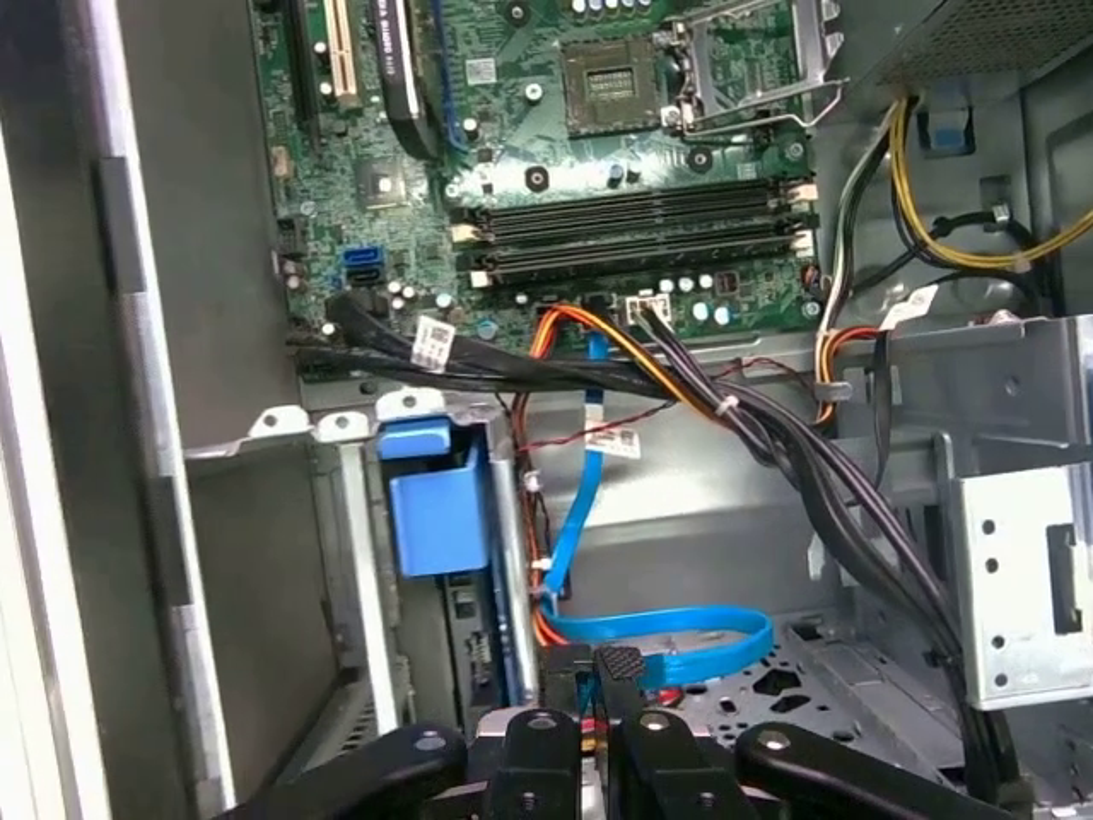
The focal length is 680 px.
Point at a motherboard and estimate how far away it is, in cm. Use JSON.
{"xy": [487, 161], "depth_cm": 30.8}
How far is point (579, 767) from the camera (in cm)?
10.0
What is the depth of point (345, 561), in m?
0.330
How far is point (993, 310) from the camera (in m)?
0.317
